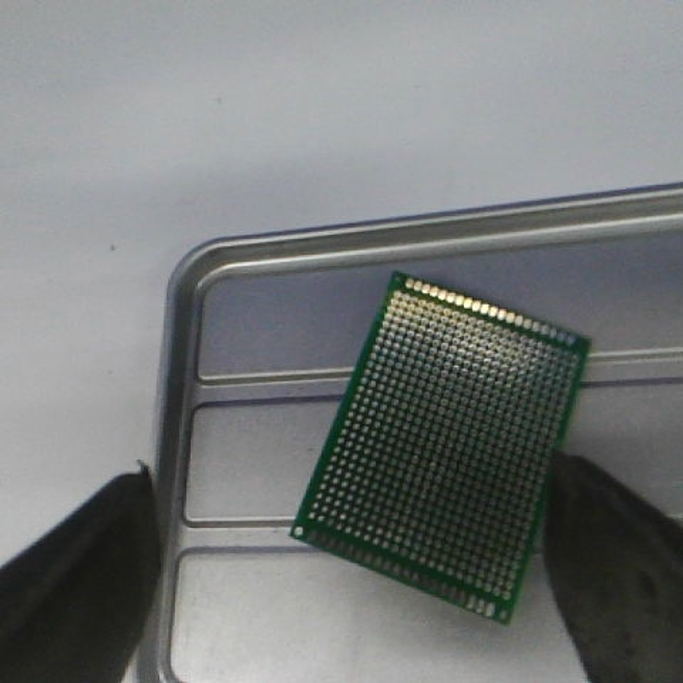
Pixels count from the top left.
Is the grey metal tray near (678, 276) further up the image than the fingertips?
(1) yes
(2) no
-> 1
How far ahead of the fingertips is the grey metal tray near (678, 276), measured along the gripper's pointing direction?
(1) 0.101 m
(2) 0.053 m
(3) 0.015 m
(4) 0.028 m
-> 1
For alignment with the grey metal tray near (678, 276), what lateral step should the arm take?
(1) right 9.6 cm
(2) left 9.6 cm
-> 1
